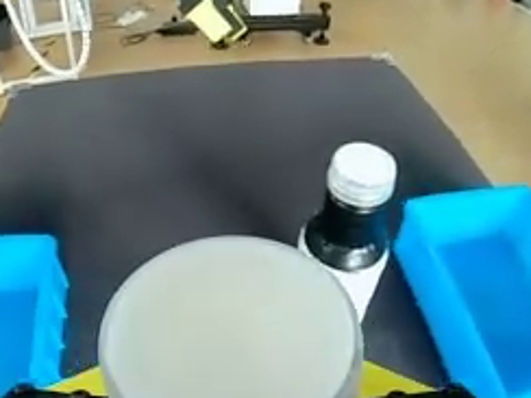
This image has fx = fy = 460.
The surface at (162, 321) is 0.30 metres above the table.
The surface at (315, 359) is 0.30 metres above the table.
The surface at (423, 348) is 0.00 metres above the table.
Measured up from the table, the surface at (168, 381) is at 0.30 metres.
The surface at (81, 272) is 0.00 metres above the table.
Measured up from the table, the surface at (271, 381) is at 0.30 metres.
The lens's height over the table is 0.37 metres.
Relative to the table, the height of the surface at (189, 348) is 0.30 metres.
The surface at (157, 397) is 0.30 metres above the table.
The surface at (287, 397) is 0.30 metres above the table.
